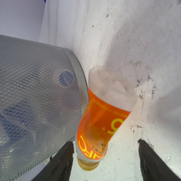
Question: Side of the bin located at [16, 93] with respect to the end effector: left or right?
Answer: left

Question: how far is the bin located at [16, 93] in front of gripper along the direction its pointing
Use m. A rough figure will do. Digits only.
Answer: 0.04

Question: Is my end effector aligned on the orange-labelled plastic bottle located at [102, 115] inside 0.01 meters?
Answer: no

